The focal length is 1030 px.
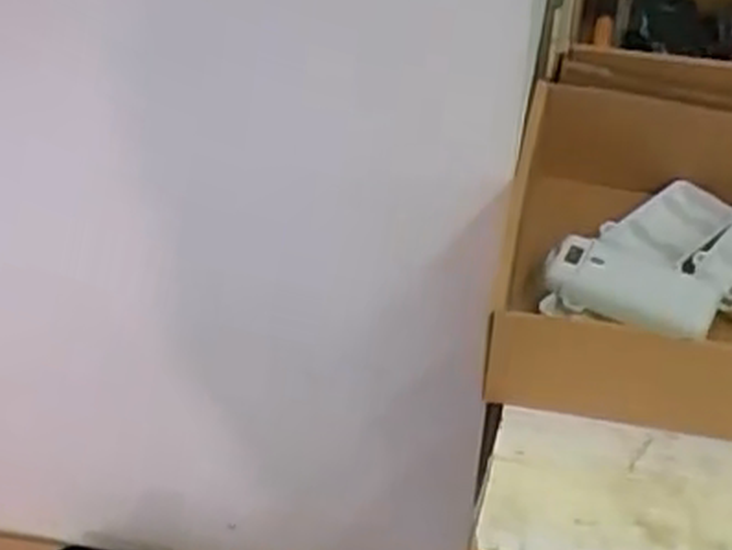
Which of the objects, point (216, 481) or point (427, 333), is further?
point (216, 481)

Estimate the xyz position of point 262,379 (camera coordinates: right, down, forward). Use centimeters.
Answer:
(-6.5, 6.7, 66.1)

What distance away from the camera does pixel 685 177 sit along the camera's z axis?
23.83 inches

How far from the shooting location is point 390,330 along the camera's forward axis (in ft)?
2.01

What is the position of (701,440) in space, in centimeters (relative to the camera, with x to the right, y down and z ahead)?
(17.0, 8.3, 50.2)

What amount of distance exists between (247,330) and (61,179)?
0.13 metres

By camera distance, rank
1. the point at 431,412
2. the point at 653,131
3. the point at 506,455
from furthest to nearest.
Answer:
the point at 431,412 → the point at 653,131 → the point at 506,455

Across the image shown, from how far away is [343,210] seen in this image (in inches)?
20.84

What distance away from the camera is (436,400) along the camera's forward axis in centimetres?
65.6

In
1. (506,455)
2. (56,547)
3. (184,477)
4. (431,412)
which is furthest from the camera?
(56,547)

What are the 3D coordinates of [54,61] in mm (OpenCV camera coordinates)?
(-148, -101, 528)

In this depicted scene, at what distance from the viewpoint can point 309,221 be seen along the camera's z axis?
546 mm

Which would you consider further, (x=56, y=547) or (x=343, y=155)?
(x=56, y=547)

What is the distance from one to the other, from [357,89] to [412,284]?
0.17 meters

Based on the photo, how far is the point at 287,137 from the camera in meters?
0.49

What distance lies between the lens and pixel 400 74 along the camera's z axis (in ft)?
1.35

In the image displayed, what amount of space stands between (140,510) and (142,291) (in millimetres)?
269

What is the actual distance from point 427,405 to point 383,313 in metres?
0.09

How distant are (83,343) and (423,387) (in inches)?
8.46

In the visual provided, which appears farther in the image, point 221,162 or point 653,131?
point 653,131

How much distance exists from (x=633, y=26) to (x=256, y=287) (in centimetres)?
30.7

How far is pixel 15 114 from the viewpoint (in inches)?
22.50

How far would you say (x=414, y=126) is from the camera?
17.88 inches
